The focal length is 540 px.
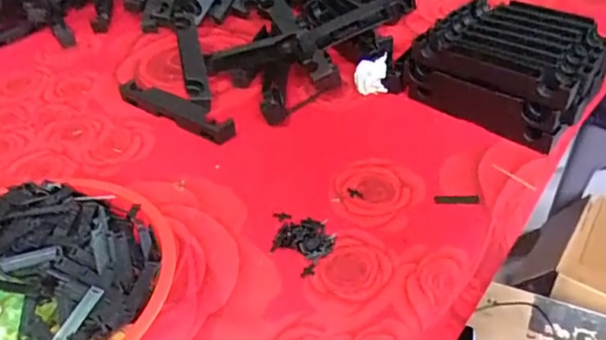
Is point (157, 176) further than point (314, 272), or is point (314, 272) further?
point (157, 176)

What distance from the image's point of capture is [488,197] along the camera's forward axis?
1.905 feet

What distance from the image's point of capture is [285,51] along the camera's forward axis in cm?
73.2

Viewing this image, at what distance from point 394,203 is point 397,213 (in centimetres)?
1.9

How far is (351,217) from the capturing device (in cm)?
56.9

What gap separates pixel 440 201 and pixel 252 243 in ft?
0.678

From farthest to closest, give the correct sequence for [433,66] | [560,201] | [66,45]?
1. [560,201]
2. [66,45]
3. [433,66]

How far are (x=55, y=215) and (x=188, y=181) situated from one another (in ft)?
0.679

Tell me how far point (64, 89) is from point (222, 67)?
0.250 meters

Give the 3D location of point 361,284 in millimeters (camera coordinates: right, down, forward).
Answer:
(54, 105, 499)

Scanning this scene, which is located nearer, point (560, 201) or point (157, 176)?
point (157, 176)

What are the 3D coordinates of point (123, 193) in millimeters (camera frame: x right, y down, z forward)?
(-165, 22, 498)

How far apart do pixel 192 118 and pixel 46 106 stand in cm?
24.1

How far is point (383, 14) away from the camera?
2.672ft

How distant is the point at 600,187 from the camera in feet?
3.418

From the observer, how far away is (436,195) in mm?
591

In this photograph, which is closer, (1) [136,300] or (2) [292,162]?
(1) [136,300]

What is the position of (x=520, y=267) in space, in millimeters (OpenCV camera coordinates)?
(463, 208, 1151)

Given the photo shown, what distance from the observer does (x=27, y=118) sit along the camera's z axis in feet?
2.502

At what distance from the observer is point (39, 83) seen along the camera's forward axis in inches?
33.44

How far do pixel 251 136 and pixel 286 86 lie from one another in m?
0.118

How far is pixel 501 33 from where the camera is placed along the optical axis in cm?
68.4

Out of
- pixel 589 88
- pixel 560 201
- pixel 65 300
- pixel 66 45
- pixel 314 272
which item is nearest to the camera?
pixel 65 300
